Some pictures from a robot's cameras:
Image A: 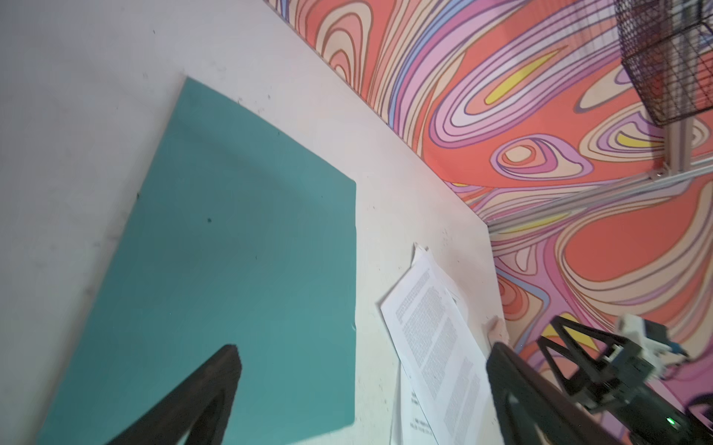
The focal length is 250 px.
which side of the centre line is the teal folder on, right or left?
Left.
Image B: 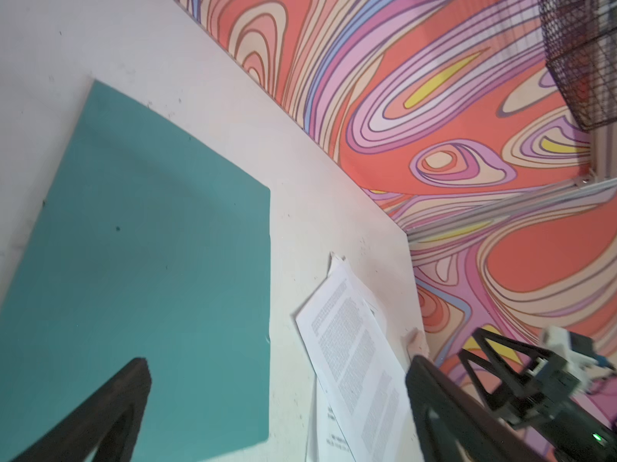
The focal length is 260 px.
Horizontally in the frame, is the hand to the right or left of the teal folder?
Right.
